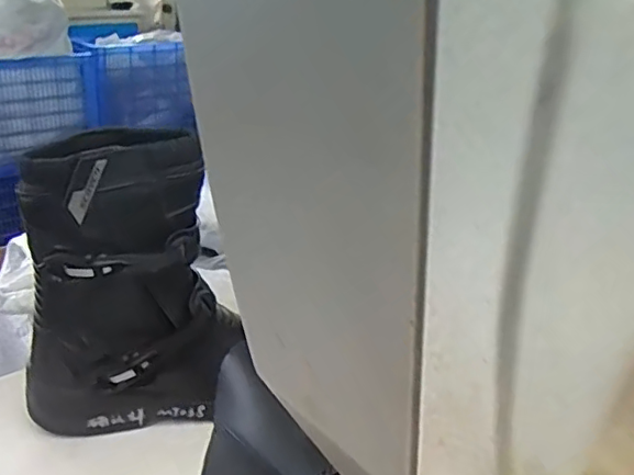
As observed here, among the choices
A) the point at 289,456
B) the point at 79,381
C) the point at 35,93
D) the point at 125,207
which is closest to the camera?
the point at 289,456

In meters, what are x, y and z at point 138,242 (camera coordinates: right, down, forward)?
(-0.149, 0.005, 0.520)

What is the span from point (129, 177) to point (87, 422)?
0.793 ft

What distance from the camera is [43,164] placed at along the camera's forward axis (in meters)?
0.488

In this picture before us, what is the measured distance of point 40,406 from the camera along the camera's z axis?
56.1 cm

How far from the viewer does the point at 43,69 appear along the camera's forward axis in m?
2.572

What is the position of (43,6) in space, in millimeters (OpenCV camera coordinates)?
(-1048, -885, 2379)

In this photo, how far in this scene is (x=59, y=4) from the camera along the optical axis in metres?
2.484

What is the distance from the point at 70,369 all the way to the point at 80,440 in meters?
0.079

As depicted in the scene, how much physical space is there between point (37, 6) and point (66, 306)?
2.221 meters

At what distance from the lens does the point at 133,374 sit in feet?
1.779

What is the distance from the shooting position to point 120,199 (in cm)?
48.9

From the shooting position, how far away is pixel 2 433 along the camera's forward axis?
56.3 cm

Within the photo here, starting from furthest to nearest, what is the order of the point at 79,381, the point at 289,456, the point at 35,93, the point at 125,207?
the point at 35,93, the point at 79,381, the point at 125,207, the point at 289,456

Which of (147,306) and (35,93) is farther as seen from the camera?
(35,93)

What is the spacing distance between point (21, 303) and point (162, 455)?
0.382 metres

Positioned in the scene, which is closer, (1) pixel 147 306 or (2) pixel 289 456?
(2) pixel 289 456

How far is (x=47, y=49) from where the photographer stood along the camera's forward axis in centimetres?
261.0

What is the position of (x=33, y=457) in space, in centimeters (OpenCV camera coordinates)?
(-25.4, 19.8, 54.2)

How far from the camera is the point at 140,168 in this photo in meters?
0.485

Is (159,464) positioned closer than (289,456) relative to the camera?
No

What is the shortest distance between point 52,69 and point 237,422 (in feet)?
8.719

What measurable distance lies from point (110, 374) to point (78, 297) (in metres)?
0.075
